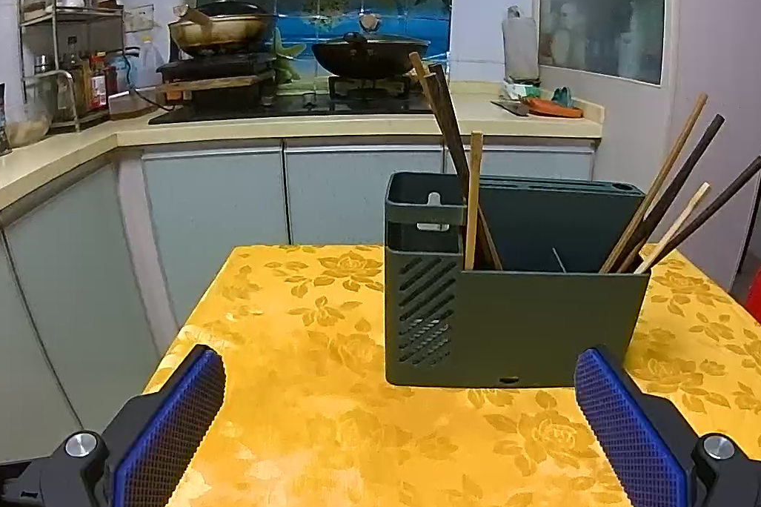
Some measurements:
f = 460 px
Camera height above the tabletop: 26.7 cm
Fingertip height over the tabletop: 18.5 cm
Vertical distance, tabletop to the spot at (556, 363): 2.8 cm
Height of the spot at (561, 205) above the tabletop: 15.1 cm
